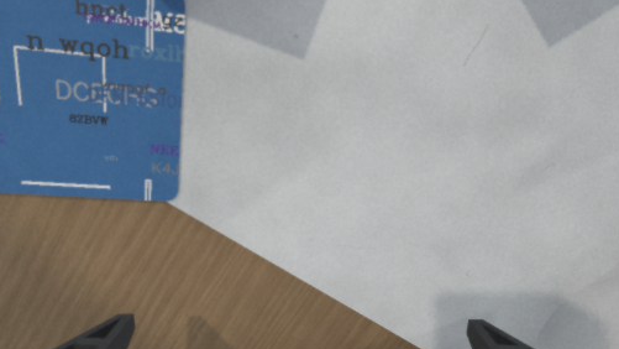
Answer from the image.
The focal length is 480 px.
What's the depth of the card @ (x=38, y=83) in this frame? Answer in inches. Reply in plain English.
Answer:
The camera sees the card @ (x=38, y=83) at a depth of 4.4 inches.
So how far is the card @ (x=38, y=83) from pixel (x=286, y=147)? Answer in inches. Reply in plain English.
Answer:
The card @ (x=38, y=83) and pixel (x=286, y=147) sit about 2.4 inches from each other.
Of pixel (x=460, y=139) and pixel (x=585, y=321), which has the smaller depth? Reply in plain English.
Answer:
Of pixel (x=460, y=139) and pixel (x=585, y=321), the camera is closer to pixel (x=460, y=139).
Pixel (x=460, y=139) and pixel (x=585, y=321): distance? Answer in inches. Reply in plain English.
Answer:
The distance of pixel (x=460, y=139) from pixel (x=585, y=321) is about 3.1 inches.
